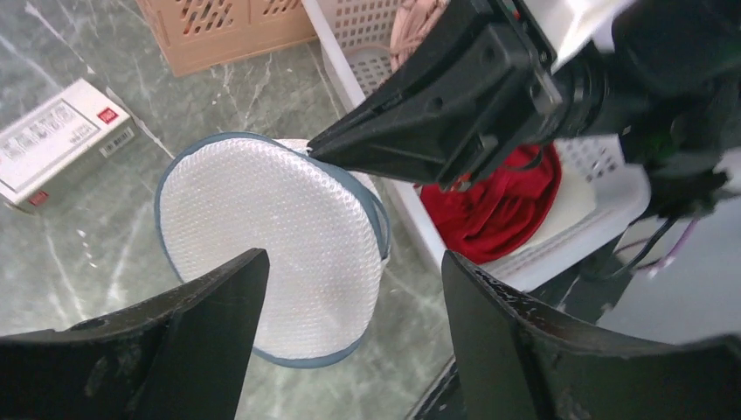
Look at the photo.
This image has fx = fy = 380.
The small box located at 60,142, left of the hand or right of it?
Left for the small box located at 60,142.
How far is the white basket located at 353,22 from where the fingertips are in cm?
Estimated at 35.1 centimeters.
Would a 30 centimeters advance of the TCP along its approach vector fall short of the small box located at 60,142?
No
